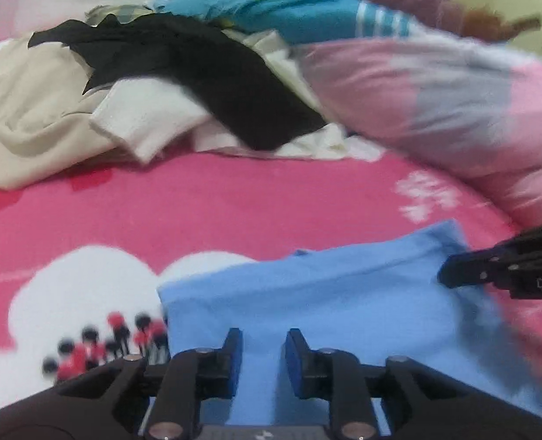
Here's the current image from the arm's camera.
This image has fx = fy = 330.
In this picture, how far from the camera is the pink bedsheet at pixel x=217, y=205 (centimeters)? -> 25.0
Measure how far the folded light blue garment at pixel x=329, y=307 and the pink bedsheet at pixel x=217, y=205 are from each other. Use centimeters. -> 12.3
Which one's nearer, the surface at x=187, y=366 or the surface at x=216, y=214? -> surface at x=187, y=366
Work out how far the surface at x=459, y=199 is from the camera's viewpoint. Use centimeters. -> 37.1
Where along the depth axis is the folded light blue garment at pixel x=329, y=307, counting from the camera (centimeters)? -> 16.9
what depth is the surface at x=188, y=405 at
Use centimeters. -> 6.4
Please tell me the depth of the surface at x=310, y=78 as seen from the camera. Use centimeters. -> 44.1
